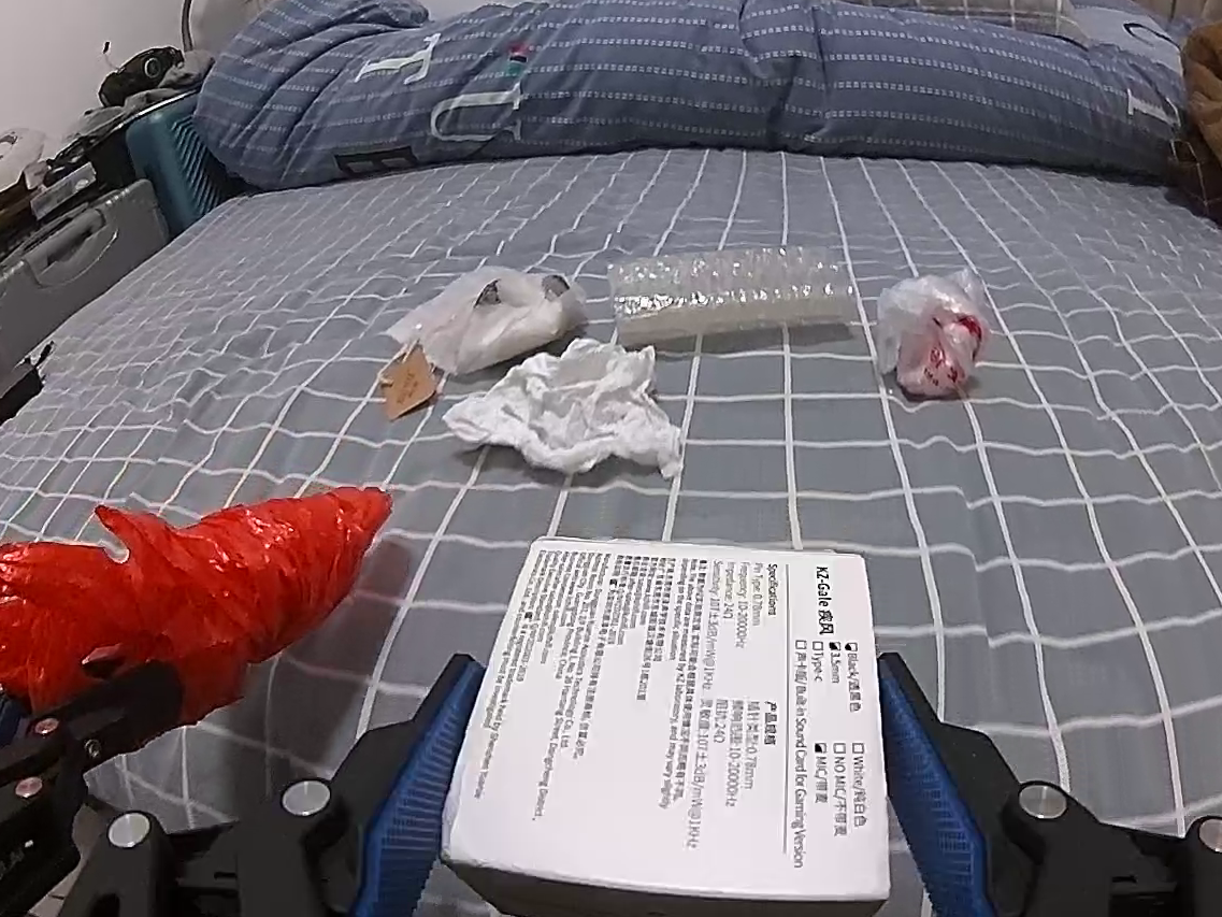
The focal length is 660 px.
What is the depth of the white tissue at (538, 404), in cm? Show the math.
Real span: about 9.9 cm
Endpoints: (460, 401), (661, 409)
Apparent span = sqrt((661 - 460)^2 + (409 - 401)^2) = 201 px
Depth = focal length * real span / apparent span = 660 * 9.9 / 201 = 32.5 cm
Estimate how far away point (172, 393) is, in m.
0.40
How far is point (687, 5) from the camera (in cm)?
69.5
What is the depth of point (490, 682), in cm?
10.8
